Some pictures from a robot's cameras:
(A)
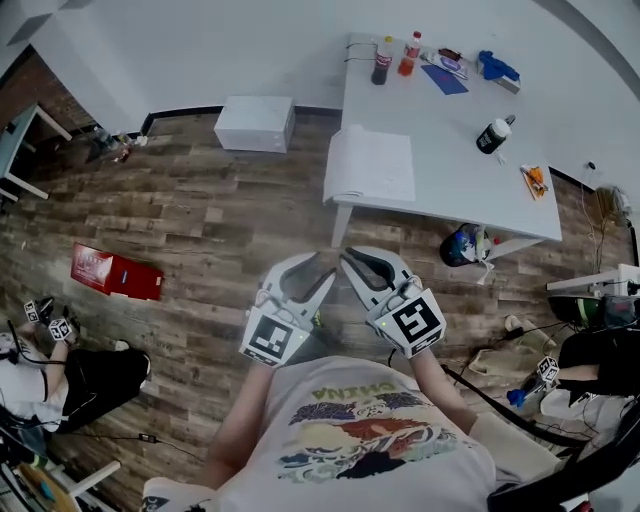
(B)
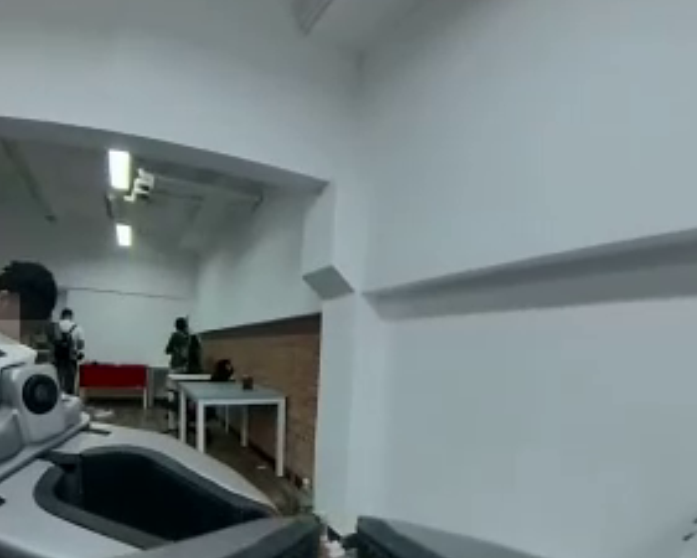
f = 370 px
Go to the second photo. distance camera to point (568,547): 1.1 meters
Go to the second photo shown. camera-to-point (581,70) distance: 1.3 meters
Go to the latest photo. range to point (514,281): 1.6 meters
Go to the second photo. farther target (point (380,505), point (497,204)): point (380,505)
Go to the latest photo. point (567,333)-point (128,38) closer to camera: point (567,333)
